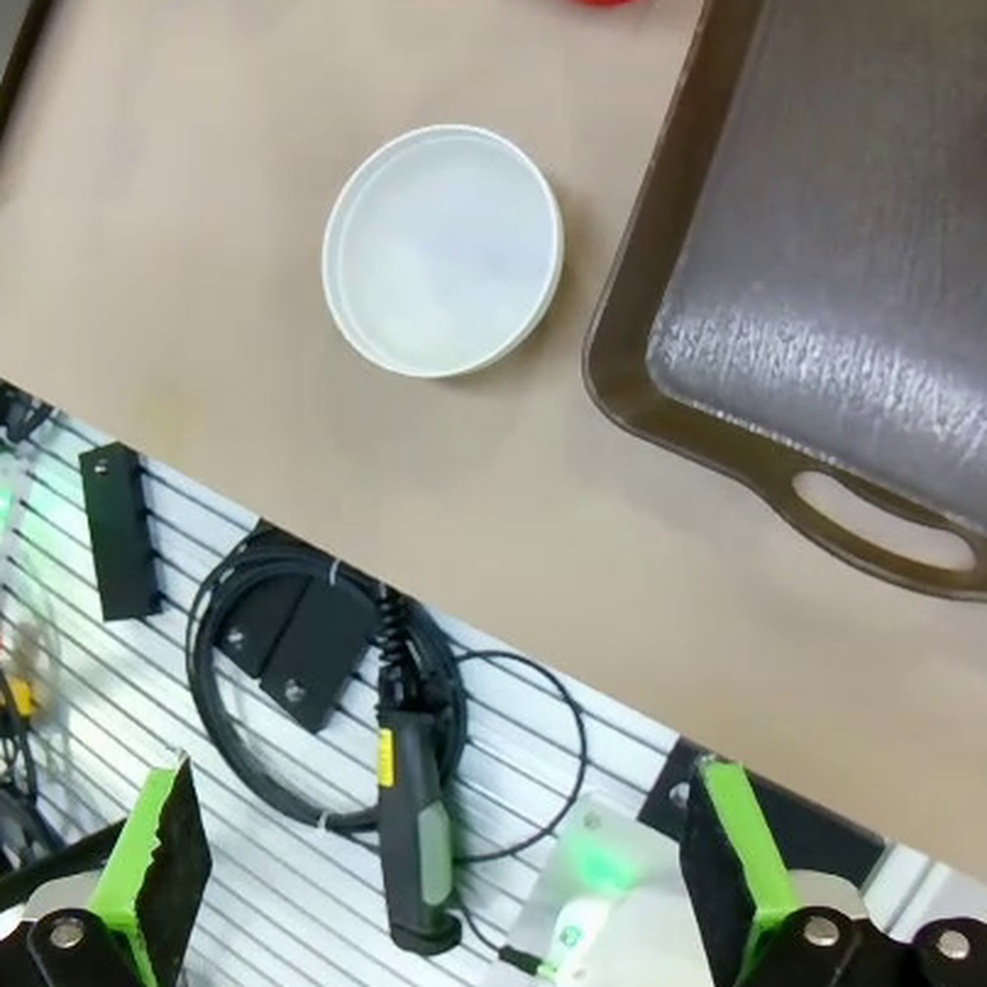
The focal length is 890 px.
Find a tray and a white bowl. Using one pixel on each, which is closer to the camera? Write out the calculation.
Tray: at (905, 284), depth: about 32.3 cm
White bowl: at (445, 228), depth: about 40.8 cm
Compare the depths: 32.3 < 40.8
Answer: tray
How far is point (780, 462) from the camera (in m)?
0.35
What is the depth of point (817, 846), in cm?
48.5
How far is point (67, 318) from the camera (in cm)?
53.4
